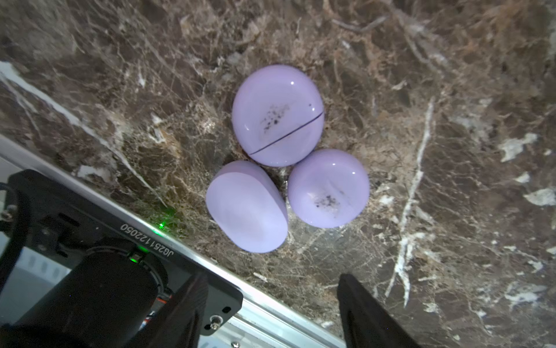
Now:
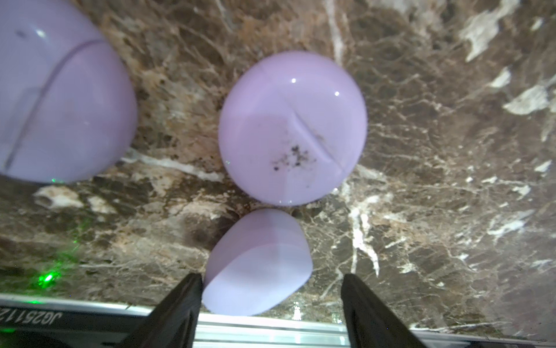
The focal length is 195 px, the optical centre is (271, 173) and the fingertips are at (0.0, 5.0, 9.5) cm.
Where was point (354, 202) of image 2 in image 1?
[406, 233]
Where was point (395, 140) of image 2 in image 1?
[446, 197]
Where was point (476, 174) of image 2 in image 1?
[500, 240]
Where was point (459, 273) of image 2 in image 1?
[475, 330]
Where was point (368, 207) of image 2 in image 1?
[415, 240]
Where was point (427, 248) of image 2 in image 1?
[452, 293]
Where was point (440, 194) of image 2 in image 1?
[470, 247]
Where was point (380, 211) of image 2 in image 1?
[423, 246]
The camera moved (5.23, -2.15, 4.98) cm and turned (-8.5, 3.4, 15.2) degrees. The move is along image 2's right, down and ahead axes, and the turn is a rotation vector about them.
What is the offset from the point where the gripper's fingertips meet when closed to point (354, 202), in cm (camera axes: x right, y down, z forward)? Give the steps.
Match in image 1: (406, 233)
Lens distortion: small
With the camera's turn undone = (406, 233) rotated by (8.5, -3.4, -15.2) degrees = (394, 168)
Shift in x = 394 - 354 = 40 px
Pixels from centre = 394 - 271 = 123 px
Depth = (focal length × move right - pixels from centre × move ahead) / shift = (195 × 5.23 - 123 × 4.98) / 40 = (1019.85 - 612.54) / 40 = 407.31 / 40 = 10.2 cm
Right of the camera = (x - centre x) × depth / focal length = (354 - 271) × 10.2 / 195 = 4.3 cm
Down from the camera = (y - centre y) × depth / focal length = (202 - 173) × 10.2 / 195 = 1.5 cm
Offset = (right, down, depth) - fingertips = (4.3, 1.5, 10.2) - (0.0, 5.0, 9.5) = (4.3, -3.5, 0.7) cm
Between the fingers? no
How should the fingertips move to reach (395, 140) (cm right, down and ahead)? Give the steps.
Match in image 1: (446, 197)
Lens distortion: small
With the camera's turn undone = (446, 197) rotated by (8.5, -3.4, -15.2) degrees = (424, 124)
Shift in x = 424 - 395 = 29 px
Pixels from centre = 424 - 271 = 153 px
Depth = (focal length × move right - pixels from centre × move ahead) / shift = (195 × 5.23 - 153 × 4.98) / 29 = (1019.85 - 761.94) / 29 = 257.91 / 29 = 8.9 cm
Right of the camera = (x - centre x) × depth / focal length = (395 - 271) × 8.9 / 195 = 5.7 cm
Down from the camera = (y - centre y) × depth / focal length = (140 - 173) × 8.9 / 195 = -1.5 cm
Offset = (right, down, depth) - fingertips = (5.7, -1.5, 8.9) - (0.0, 5.0, 9.5) = (5.7, -6.5, -0.6) cm
Between the fingers? no
